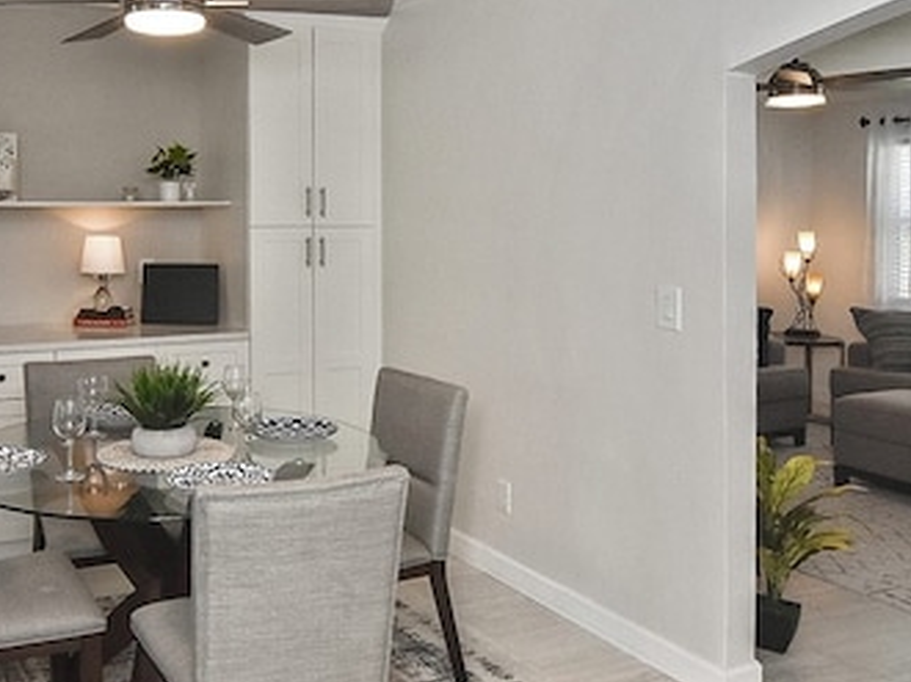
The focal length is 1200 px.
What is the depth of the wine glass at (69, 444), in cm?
332.4
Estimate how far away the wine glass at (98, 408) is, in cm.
370.1
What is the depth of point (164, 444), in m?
3.293
